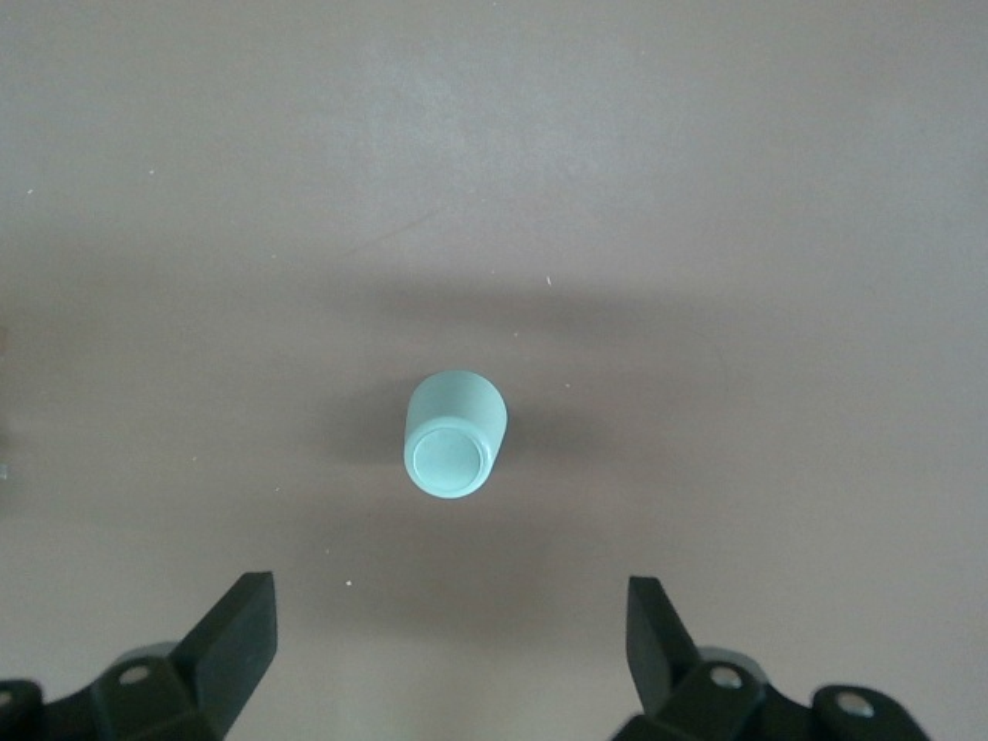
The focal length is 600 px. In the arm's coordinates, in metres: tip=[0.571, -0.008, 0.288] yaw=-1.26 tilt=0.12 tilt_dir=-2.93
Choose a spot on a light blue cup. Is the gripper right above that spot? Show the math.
Light blue cup: pixel (457, 412)
Spot straight below the gripper: (483, 360)
Offset right in the image ≈ -0.015 m
Offset up in the image ≈ -0.018 m
Image right, in the arm's axes = (cos(yaw), sin(yaw)) = (cos(-1.26), sin(-1.26)) = (0.306, -0.952)
Image up, in the arm's axes = (-sin(yaw), cos(yaw)) = (0.952, 0.306)
Move = offset right × image right + offset up × image up = -0.015 × (0.306, -0.952) + (-0.018) × (0.952, 0.306) = (-0.022, 0.009) m
New position = tip + move = (0.571, -0.008) + (-0.022, 0.009) = (0.549, 0.001) m
Distance to move = √((-0.022)² + 0.009²) = 0.024 m
Lined up (within 0.02 m)? 0.024 ≥ 0.02, so no
